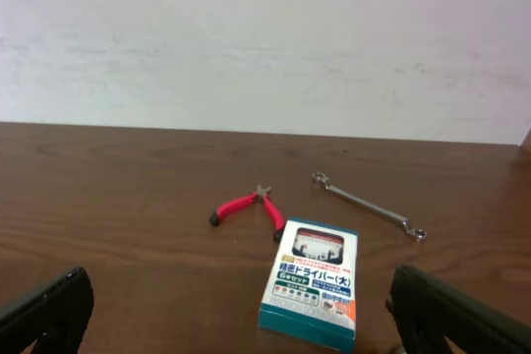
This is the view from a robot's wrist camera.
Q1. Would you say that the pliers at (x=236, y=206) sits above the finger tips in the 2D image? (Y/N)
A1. Y.

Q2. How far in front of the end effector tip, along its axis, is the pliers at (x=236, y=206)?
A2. Looking down the gripper's axis, the fingertips are behind the pliers at (x=236, y=206) by 28.1 cm.

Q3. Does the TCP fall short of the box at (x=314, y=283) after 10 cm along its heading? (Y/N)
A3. Y.

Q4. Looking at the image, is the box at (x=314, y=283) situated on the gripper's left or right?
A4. The box at (x=314, y=283) is positioned to the gripper's right.

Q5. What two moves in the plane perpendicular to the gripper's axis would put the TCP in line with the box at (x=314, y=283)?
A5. The in-plane displacement from the gripper axis to the box at (x=314, y=283) amounts to 6.9 cm right and 13.3 cm down.

